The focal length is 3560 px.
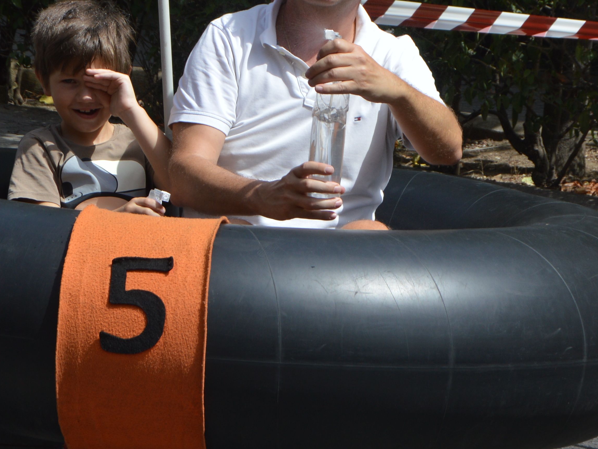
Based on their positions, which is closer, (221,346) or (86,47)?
(221,346)

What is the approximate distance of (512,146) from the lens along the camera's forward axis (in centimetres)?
1719

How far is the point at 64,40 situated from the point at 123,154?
1.33 ft

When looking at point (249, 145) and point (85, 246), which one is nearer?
point (85, 246)

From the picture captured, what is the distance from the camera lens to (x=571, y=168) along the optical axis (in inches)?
646

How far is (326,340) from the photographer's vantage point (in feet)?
21.7

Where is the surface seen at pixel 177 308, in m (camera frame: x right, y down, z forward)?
(-0.23, 0.16, 6.67)

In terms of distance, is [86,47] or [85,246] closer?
[85,246]

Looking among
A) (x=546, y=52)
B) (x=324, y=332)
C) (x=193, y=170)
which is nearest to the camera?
(x=324, y=332)

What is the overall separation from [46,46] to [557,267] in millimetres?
2113

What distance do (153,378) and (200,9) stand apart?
1094cm

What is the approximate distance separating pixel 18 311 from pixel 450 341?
2.69 ft

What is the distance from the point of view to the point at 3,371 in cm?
678

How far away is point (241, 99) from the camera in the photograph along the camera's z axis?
26.7 ft

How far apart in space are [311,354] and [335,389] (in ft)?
0.27

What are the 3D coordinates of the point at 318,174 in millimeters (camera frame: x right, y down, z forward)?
(42, -105, 7419)

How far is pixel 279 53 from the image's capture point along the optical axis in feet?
26.7

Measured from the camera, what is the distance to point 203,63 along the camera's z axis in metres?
8.19

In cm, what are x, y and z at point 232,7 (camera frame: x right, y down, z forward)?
(-32, -105, 1720)

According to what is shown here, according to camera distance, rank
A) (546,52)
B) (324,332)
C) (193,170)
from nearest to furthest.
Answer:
(324,332) < (193,170) < (546,52)

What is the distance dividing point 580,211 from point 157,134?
101 cm

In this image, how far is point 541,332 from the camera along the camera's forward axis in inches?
271

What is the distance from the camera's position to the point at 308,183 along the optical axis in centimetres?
741
